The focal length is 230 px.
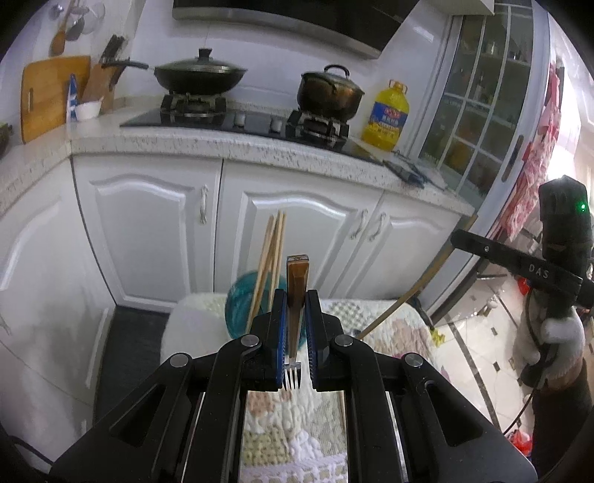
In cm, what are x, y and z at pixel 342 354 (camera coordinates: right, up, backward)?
(1.7, -3.9, -7.3)

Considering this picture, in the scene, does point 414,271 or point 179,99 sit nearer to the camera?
point 179,99

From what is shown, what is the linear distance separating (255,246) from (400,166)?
21.61 inches

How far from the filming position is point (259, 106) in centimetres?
88.0

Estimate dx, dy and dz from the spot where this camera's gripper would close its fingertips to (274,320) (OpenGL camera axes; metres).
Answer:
(-0.008, 0.002, 0.038)

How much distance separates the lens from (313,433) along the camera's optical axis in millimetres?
266

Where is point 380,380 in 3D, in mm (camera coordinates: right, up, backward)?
(27, -42, -58)

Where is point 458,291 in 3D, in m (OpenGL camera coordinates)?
(0.910, -0.268, -1.007)

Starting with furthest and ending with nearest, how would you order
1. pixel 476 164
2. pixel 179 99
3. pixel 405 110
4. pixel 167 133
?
pixel 405 110, pixel 476 164, pixel 179 99, pixel 167 133

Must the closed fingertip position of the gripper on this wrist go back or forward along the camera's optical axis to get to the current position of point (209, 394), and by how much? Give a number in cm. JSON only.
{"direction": "back", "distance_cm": 7.8}

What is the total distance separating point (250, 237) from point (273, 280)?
335mm

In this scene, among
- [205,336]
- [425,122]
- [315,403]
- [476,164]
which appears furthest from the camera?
[425,122]

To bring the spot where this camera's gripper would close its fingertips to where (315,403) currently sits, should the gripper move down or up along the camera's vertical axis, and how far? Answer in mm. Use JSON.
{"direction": "down", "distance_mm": 233}

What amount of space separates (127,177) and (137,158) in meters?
0.064

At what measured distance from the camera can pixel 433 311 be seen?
0.982m

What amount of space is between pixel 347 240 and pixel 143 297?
78.7cm

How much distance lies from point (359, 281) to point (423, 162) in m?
0.683

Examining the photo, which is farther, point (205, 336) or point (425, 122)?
point (425, 122)

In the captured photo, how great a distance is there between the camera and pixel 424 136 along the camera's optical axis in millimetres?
989

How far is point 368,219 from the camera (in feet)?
2.194

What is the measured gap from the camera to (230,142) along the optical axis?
1.440 ft

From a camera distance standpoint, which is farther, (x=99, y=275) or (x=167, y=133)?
(x=99, y=275)

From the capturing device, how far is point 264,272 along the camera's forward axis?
323 mm

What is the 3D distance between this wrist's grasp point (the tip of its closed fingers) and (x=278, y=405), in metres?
0.281

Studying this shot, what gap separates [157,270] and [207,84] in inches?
24.01

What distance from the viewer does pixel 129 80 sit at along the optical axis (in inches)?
25.02

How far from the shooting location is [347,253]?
0.753m
